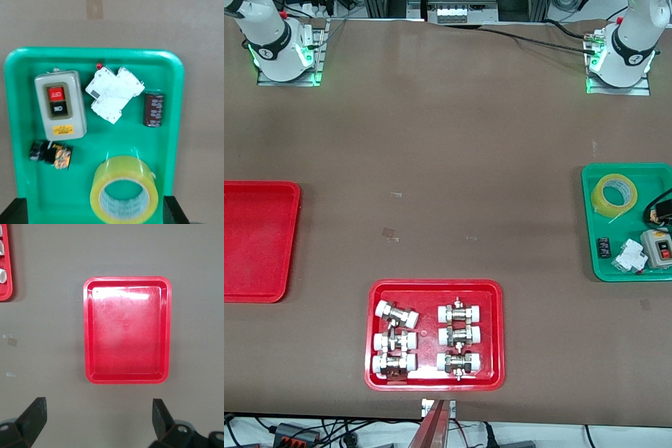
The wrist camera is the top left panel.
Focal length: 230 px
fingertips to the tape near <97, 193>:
0.21 m
